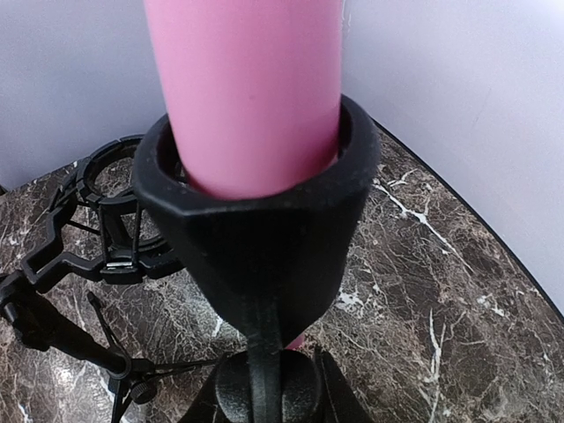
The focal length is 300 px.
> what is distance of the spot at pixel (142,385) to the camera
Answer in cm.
18.8 cm
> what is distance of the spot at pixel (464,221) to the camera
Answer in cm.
36.6 cm
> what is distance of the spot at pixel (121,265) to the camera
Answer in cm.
10.9 cm
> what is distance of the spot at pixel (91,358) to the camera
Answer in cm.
14.9 cm
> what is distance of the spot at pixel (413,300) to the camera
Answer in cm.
29.6 cm
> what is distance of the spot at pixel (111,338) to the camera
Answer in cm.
22.5 cm
